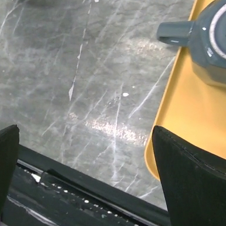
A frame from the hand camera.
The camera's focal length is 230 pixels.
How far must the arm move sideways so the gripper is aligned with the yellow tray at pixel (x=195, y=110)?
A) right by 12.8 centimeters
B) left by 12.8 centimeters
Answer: A
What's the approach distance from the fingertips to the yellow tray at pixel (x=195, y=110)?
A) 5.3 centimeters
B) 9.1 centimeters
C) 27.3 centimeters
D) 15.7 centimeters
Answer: B
